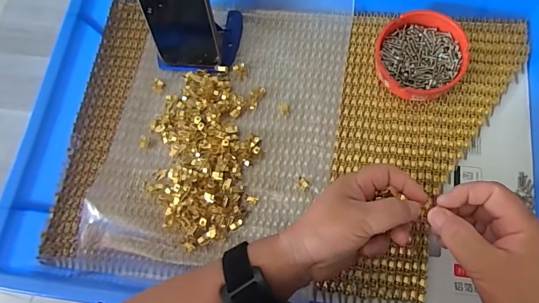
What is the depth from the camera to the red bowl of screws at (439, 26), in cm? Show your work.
Edges: (374, 55), (470, 55)
True span parallel to the image plane ≈ 11.0 cm
Apparent span = 470 - 374 = 96 px
Focal length ≈ 360 px
Depth = focal length · true span / apparent span = 360 · 11.0 / 96 = 41.2 cm
